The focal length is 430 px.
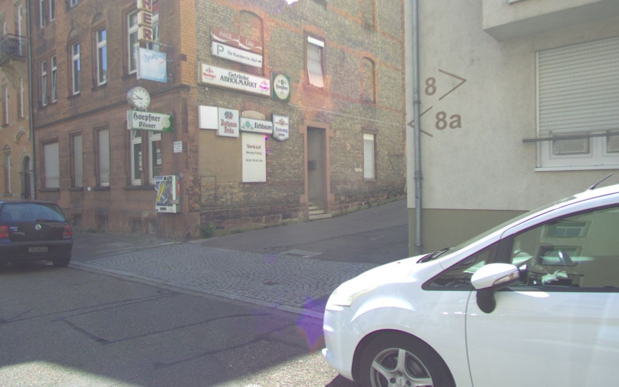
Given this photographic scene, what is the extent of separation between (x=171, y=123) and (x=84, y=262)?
4402 mm

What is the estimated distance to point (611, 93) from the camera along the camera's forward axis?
616 cm

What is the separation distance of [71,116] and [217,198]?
26.1 feet

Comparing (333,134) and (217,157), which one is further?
(333,134)

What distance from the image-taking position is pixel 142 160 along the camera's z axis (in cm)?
1522

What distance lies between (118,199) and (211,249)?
206 inches

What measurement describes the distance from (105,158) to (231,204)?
5395mm

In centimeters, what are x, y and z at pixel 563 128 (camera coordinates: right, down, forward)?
(352, -89, 642)

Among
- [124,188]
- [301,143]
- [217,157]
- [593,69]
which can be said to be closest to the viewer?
[593,69]

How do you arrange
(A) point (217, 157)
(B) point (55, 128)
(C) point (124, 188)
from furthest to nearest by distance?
(B) point (55, 128) > (C) point (124, 188) > (A) point (217, 157)

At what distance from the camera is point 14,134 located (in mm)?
19697

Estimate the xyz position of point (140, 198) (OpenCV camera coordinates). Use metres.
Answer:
(-5.34, 0.17, 13.09)

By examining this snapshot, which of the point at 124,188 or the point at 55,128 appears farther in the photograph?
the point at 55,128

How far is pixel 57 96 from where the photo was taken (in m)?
16.8

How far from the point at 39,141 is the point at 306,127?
474 inches

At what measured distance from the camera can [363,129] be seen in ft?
63.5

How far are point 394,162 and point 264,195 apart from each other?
9.39 meters

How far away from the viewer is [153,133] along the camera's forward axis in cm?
1320

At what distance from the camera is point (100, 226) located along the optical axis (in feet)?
48.8

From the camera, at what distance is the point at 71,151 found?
16285mm

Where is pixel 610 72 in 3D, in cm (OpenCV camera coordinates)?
(391, -155, 609)

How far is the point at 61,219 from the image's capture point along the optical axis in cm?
843

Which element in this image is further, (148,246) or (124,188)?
(124,188)
